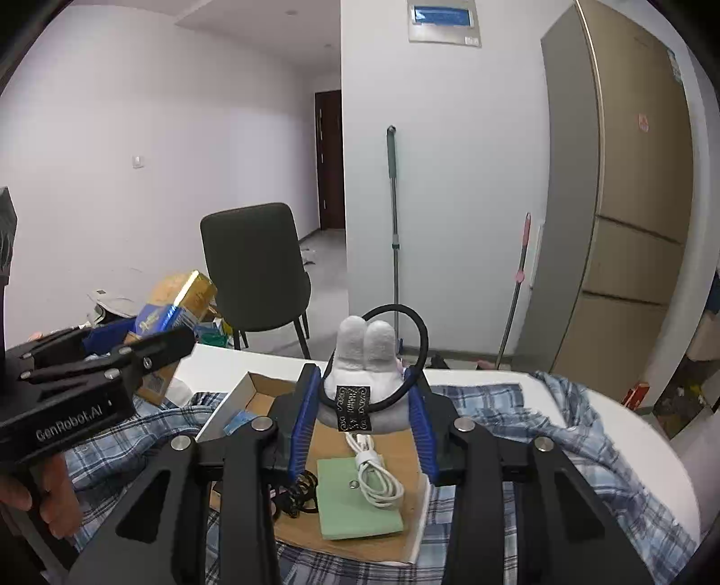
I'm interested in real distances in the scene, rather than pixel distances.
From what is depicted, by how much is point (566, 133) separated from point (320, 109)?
3676 mm

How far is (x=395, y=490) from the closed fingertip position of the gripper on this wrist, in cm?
15.1

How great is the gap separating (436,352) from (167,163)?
2143 millimetres

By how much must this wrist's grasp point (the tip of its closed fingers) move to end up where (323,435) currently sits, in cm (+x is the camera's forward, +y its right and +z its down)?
(17.2, -4.3, 12.5)

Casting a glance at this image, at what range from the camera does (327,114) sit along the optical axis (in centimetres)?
334.1

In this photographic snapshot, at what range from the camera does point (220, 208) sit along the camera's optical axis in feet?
6.719

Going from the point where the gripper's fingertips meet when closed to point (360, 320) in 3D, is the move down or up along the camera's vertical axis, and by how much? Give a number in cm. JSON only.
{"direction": "up", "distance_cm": 2.8}

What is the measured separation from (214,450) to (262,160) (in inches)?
118.20

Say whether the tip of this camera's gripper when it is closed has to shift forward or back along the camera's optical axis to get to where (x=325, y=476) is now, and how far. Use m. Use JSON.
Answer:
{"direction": "forward", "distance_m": 0.104}

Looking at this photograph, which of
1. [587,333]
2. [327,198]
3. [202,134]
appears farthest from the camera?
[327,198]

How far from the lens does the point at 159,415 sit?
253 mm

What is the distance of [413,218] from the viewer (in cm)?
121.7

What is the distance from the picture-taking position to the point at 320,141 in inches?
140.48

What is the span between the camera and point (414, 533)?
17.3 centimetres

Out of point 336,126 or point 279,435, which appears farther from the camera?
point 336,126

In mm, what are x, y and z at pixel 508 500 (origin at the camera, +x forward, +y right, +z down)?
(206, 161, 214)

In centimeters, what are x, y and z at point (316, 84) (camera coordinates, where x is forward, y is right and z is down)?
(310.9, -62.0, -316.8)

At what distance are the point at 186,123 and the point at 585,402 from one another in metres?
2.442

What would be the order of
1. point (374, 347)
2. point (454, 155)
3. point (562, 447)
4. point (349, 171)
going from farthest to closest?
point (349, 171) > point (454, 155) > point (562, 447) > point (374, 347)

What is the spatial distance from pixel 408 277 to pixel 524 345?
71.1cm

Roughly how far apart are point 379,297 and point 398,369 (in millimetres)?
1340

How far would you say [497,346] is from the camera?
139.3 cm

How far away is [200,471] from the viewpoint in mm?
61

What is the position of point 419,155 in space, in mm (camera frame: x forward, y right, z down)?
(1080, 266, -639)

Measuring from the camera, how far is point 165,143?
4.299 feet

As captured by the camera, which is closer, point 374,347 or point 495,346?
point 374,347

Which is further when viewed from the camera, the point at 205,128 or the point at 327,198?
the point at 327,198
